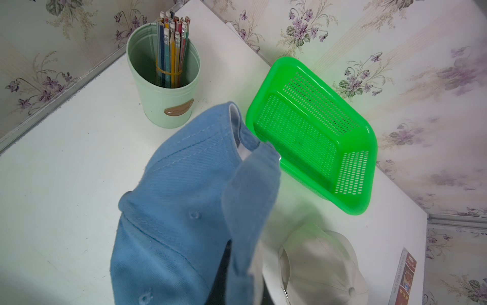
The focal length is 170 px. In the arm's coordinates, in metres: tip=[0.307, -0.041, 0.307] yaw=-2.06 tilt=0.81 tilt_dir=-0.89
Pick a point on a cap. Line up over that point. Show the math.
Cap: at (322, 277)
Spot straight below the gripper: (187, 212)
Offset right in the picture ≈ 0.253 m
Offset up in the picture ≈ -0.117 m
Picture right, in the arm's axes = (cos(yaw), sin(yaw)) = (cos(-2.06), sin(-2.06)) = (-0.470, -0.883)
Picture up, in the arm's axes = (-sin(yaw), cos(yaw)) = (0.883, -0.470)
Move = offset right × picture right + offset up × picture up = 0.253 × (-0.470, -0.883) + (-0.117) × (0.883, -0.470) = (-0.222, -0.168) m
Target = tip + move = (0.307, -0.041) + (-0.222, -0.168) = (0.085, -0.209) m
Distance to move = √((-0.222)² + (-0.168)²) = 0.278 m
Lined up already (within 0.02 m)? 0.278 ≥ 0.02, so no
